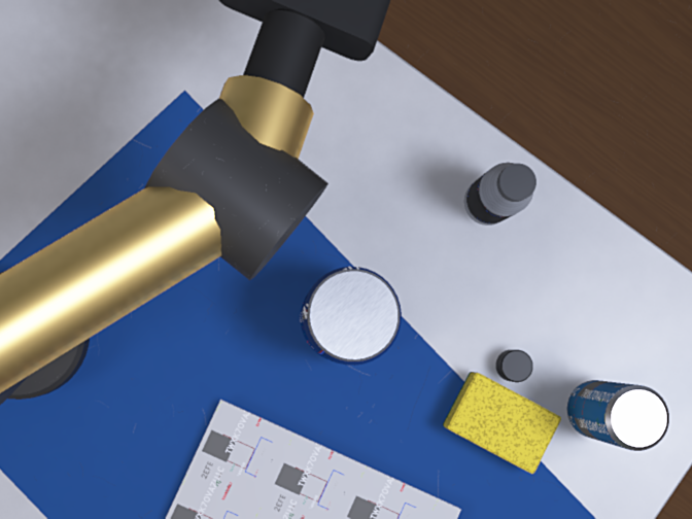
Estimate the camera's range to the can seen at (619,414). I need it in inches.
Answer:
Around 37.3 in.
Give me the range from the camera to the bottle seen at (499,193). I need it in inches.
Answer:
Around 37.9 in.
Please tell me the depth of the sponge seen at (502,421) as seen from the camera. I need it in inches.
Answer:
Around 40.9 in.
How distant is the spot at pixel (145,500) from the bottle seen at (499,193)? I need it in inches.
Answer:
Around 16.3 in.
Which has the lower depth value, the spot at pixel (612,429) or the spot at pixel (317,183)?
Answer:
The spot at pixel (317,183).
